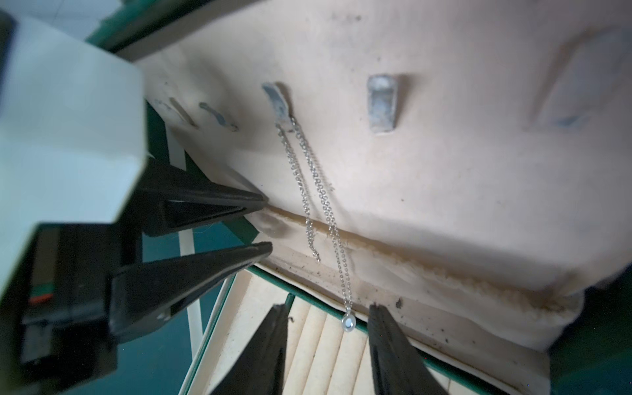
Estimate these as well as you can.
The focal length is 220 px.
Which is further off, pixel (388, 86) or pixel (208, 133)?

Pixel (208, 133).

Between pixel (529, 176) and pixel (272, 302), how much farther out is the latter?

12.8cm.

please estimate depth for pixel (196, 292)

11.0cm.

